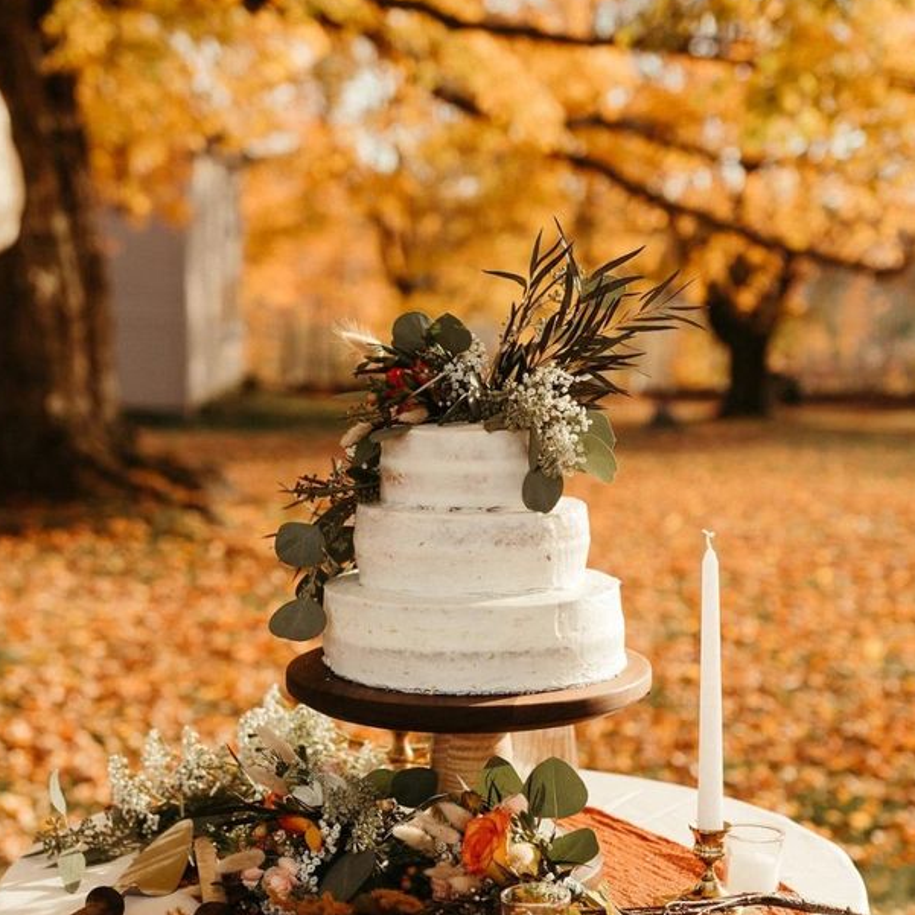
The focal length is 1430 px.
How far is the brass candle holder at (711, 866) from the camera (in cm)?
269.7
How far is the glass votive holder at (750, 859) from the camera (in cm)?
273.2
